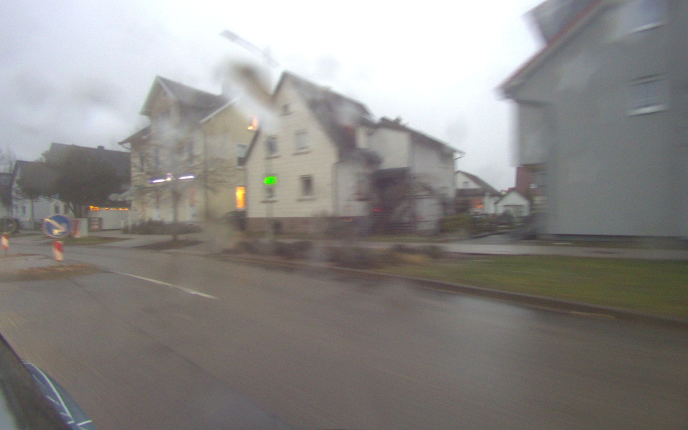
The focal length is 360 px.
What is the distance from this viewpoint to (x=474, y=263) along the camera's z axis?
9769 millimetres

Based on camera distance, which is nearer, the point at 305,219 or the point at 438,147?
the point at 305,219

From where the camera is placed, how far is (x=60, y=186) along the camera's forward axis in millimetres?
36737

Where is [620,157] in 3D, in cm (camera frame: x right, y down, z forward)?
(963, -186, 1224)

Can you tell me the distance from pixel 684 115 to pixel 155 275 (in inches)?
658

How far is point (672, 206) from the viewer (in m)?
11.4

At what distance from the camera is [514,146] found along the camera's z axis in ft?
46.8

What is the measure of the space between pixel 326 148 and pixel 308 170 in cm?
183

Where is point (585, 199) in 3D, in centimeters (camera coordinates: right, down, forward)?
(888, -51, 1284)

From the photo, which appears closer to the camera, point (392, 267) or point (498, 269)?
point (498, 269)

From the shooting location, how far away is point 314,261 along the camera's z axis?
35.1 ft

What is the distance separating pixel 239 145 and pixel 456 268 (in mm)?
25731

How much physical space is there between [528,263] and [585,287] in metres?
2.19

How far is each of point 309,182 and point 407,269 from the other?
13.4 m

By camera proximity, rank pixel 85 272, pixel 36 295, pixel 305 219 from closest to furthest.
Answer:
pixel 36 295 → pixel 85 272 → pixel 305 219

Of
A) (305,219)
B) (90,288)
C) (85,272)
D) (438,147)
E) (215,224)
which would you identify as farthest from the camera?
(215,224)

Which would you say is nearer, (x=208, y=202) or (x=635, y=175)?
(x=635, y=175)

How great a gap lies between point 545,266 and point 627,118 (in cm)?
739

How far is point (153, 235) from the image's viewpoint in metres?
27.7

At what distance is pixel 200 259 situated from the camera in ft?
47.8

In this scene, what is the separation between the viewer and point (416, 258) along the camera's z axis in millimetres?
9978

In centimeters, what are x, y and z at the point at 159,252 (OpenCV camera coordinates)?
(-877, 184, 1747)

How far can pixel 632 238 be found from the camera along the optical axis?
12058 mm
